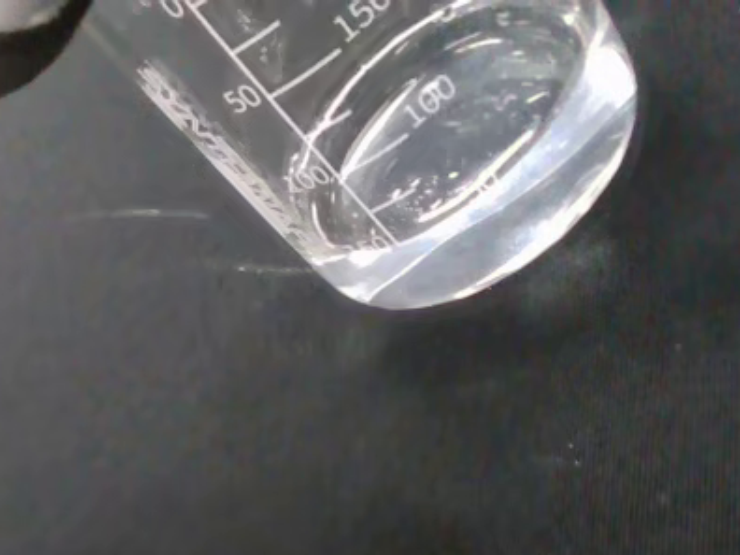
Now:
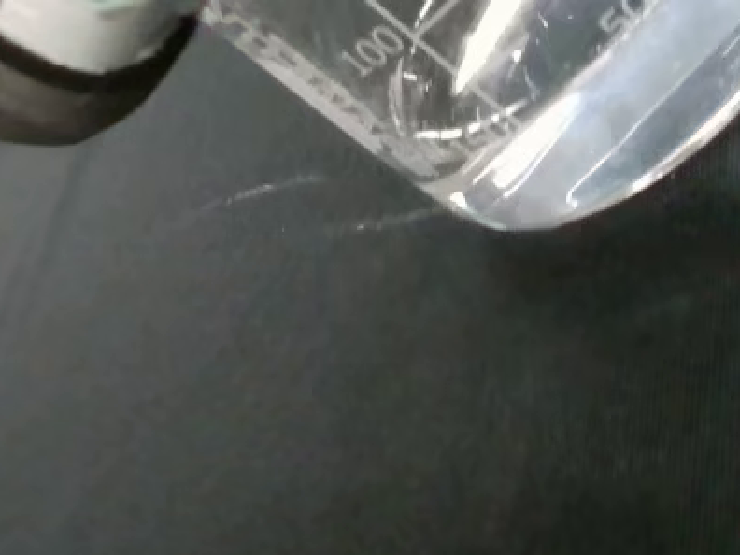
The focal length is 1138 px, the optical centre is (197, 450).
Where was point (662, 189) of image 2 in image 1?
[482, 299]
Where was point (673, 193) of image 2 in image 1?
[489, 304]
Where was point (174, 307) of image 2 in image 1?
[60, 301]
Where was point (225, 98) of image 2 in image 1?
[107, 116]
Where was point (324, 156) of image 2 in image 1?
[208, 199]
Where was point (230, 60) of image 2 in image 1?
[112, 81]
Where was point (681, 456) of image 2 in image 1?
[482, 492]
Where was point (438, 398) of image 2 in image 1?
[306, 423]
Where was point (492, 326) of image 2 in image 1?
[351, 375]
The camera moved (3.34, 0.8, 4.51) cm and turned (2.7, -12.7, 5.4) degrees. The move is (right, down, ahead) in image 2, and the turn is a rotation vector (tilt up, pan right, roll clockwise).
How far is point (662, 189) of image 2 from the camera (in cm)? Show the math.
Same point in image 1: (482, 299)
Lens distortion: small
Without the rotation = (482, 299) rotated by (-2.7, 12.7, -5.4) degrees = (753, 302)
Shift in y = 302 - 189 = 113 px
Pixels from centre = 302 - 450 = -148 px
Depth = (focal length · move down - pixels from centre · move ahead) / shift = (1138 · 0.8 - (-148) · 4.51) / 113 = (910.4 - (-667.48)) / 113 = 1577.88 / 113 = 14.0 cm
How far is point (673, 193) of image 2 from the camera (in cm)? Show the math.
Same point in image 1: (489, 304)
Lens distortion: small
Without the rotation = (489, 304) rotated by (-2.7, 12.7, -5.4) degrees = (762, 307)
Shift in y = 307 - 193 = 114 px
Pixels from centre = 307 - 450 = -143 px
Depth = (focal length · move down - pixels from centre · move ahead) / shift = (1138 · 0.8 - (-143) · 4.51) / 114 = (910.4 - (-644.93)) / 114 = 1555.33 / 114 = 13.6 cm
